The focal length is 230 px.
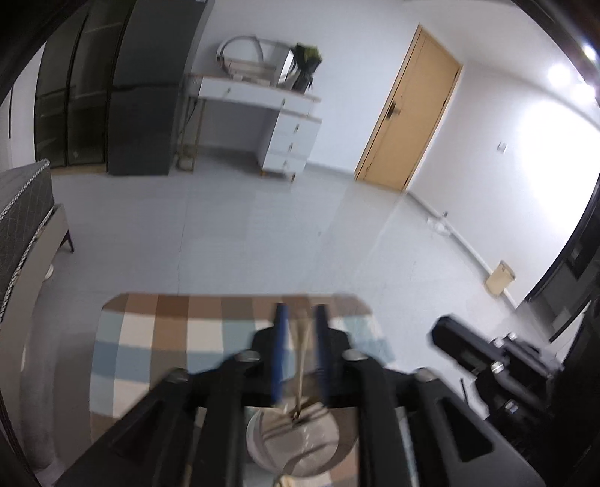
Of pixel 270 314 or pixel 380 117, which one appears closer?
pixel 270 314

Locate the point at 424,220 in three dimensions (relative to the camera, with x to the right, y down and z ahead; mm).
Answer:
(1462, -415, 2395)

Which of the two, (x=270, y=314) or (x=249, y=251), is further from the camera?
(x=249, y=251)

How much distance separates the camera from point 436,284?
4.614ft

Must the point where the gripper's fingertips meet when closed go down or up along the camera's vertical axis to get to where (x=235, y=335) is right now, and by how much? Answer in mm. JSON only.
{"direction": "down", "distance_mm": 103}

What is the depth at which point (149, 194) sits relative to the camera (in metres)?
1.134

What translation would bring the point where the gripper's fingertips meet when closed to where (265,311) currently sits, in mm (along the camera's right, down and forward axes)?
(-65, 72, 305)

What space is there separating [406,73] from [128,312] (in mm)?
2837

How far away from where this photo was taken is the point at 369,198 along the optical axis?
2196 mm

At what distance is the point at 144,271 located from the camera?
775 millimetres

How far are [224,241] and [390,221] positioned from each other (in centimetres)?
148.3

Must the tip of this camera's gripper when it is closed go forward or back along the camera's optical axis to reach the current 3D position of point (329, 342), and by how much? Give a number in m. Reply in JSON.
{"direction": "back", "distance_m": 0.051}

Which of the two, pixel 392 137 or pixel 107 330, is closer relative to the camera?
pixel 107 330

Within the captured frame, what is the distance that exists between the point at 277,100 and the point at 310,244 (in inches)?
38.68

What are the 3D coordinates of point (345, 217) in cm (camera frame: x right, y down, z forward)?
(34.7, -28.7, 168.4)

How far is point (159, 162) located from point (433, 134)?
10.040 feet

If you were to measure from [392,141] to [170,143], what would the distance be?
2.280 m

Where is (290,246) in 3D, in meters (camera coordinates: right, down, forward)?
(-0.044, -0.047, 1.199)

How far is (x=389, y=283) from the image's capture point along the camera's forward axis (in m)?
1.236

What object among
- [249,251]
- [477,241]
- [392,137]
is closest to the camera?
[249,251]

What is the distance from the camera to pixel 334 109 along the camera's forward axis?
6.099 feet

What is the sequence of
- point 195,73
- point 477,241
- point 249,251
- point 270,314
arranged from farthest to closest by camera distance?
1. point 477,241
2. point 195,73
3. point 249,251
4. point 270,314

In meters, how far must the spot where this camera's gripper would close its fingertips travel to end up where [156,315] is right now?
0.336

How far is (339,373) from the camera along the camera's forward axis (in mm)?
67

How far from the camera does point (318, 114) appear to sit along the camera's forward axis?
1.855 meters

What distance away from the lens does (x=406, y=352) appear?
88.9 cm

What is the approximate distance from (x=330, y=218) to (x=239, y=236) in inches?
28.02
